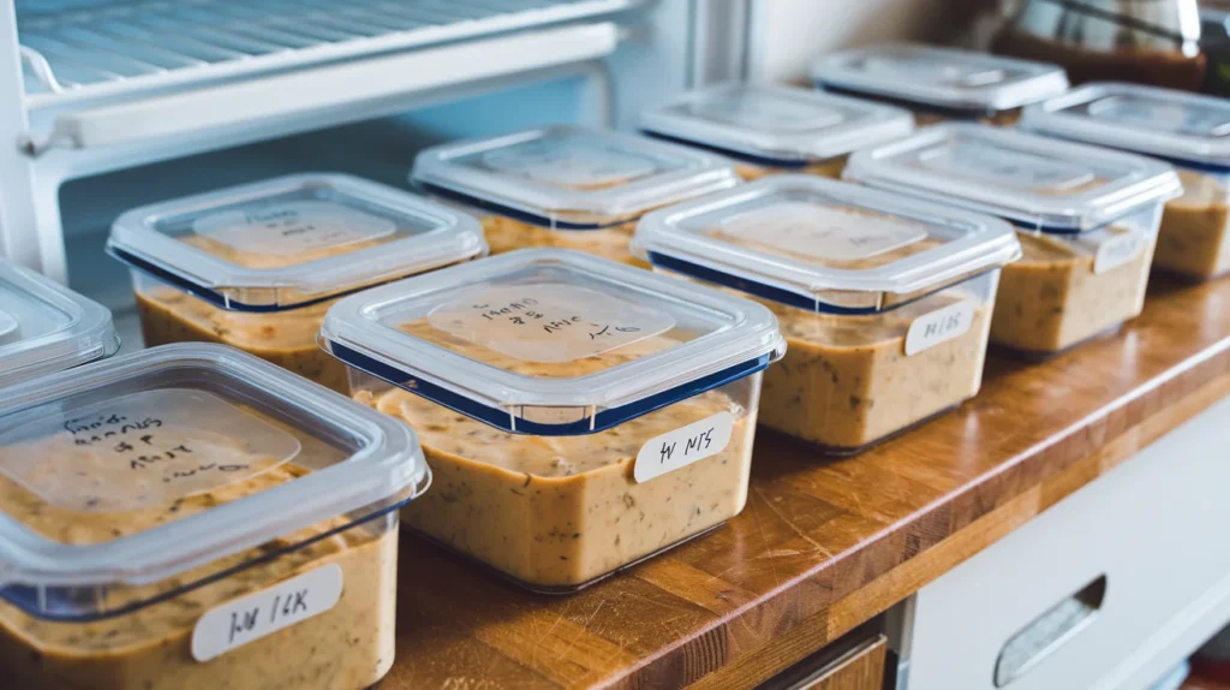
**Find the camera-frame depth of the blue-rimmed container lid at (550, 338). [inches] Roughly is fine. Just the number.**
30

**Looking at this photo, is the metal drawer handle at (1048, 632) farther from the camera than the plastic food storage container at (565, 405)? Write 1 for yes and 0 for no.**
1

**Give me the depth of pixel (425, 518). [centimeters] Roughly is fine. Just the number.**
78

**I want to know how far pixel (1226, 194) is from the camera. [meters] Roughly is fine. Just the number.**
1.05

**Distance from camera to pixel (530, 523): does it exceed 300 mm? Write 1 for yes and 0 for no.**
1

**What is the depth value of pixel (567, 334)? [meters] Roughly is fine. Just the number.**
0.77

